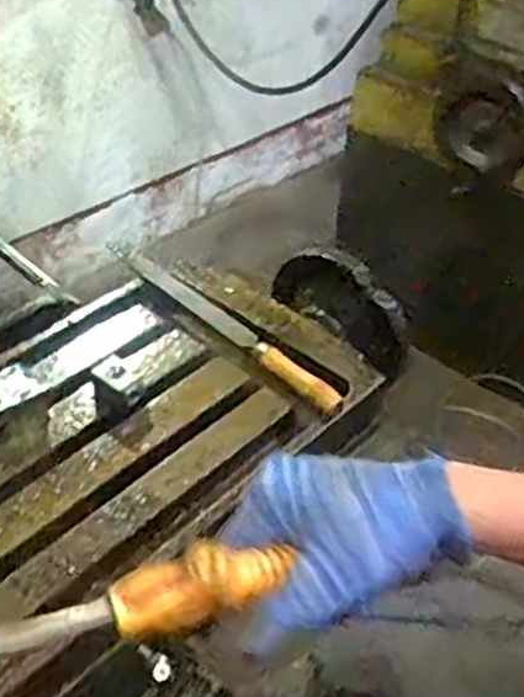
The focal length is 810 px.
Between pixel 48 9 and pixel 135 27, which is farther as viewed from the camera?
pixel 135 27

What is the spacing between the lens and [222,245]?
2200 mm

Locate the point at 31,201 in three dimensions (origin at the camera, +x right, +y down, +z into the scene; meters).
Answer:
(-0.558, -0.356, 1.949)

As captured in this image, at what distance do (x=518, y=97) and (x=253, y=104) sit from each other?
3.938 ft

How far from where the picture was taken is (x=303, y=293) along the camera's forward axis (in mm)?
773

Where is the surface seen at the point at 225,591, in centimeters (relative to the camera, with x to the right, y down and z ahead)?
(-1.5, 9.9, 33.1)

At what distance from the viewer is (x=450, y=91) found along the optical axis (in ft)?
4.169

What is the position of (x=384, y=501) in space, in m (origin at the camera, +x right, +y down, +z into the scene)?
(0.055, 0.069, 0.369)

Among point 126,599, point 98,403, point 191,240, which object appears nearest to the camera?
point 126,599

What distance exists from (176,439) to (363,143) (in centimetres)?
148.1

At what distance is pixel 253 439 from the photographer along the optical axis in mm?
580

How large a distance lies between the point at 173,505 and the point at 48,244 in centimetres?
164.2

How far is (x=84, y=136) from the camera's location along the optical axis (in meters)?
1.975

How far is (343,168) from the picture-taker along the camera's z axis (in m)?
2.026

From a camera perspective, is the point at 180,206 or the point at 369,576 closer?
the point at 369,576

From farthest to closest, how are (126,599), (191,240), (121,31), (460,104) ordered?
(191,240) → (121,31) → (460,104) → (126,599)

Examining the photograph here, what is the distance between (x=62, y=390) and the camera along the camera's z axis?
1.970 ft

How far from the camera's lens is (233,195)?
240.9 cm

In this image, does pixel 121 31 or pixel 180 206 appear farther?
pixel 180 206

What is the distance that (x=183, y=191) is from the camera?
2.340 m

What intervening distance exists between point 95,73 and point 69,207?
0.349m

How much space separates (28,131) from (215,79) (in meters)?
0.587

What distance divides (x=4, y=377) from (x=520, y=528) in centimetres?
36.9
